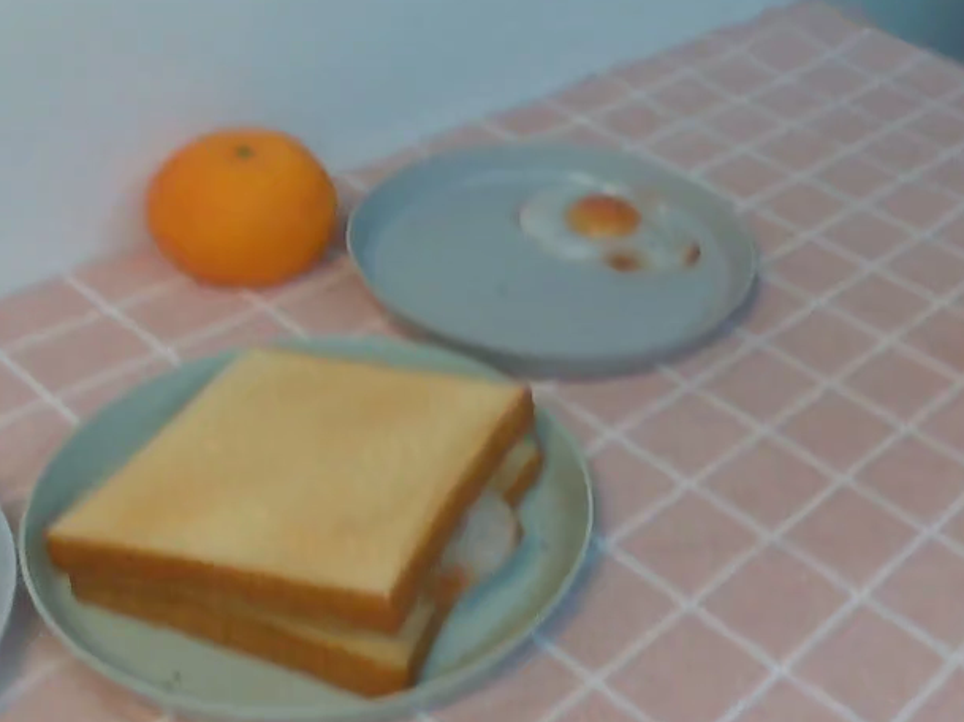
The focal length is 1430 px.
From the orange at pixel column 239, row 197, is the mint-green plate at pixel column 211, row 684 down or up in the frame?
Down.
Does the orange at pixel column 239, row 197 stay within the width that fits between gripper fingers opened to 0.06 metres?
No.
